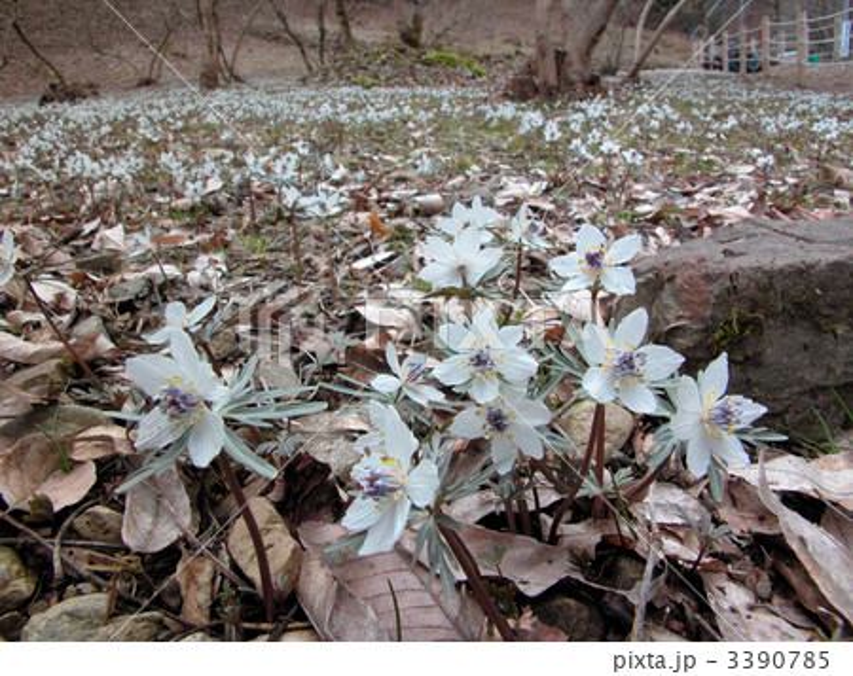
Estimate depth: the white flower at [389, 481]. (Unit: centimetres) From where the picture was taken, the white flower at [389, 481] is about 9.2 centimetres away.
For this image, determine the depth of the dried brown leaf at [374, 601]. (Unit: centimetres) In this image, the depth of the dried brown leaf at [374, 601] is roughly 11.9 centimetres.
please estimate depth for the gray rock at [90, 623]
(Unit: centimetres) Seen from the camera, the gray rock at [90, 623] lies at a depth of 11.5 centimetres.
